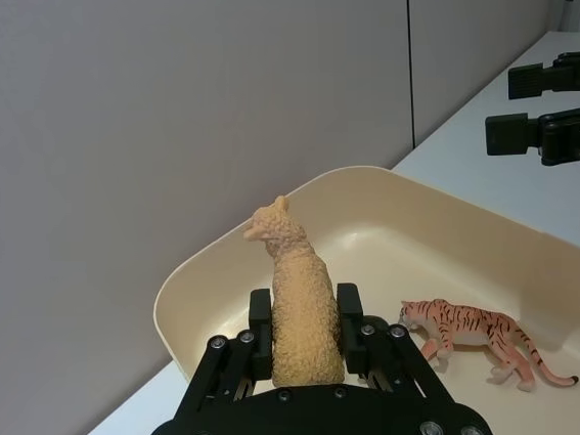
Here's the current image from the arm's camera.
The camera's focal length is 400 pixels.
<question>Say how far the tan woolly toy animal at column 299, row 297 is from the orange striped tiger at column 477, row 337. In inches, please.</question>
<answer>Straight line: 7.8 in.</answer>
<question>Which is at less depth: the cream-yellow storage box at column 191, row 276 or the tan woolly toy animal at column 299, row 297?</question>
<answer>Going with the tan woolly toy animal.</answer>
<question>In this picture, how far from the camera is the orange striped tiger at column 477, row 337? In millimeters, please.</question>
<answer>Roughly 299 mm.</answer>
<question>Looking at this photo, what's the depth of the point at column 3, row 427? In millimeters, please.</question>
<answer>It's roughly 274 mm from the lens.</answer>
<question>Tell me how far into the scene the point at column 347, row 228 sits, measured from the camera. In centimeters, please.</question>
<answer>Maybe 43.2 cm.</answer>
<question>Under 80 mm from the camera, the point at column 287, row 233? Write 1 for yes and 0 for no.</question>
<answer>0</answer>
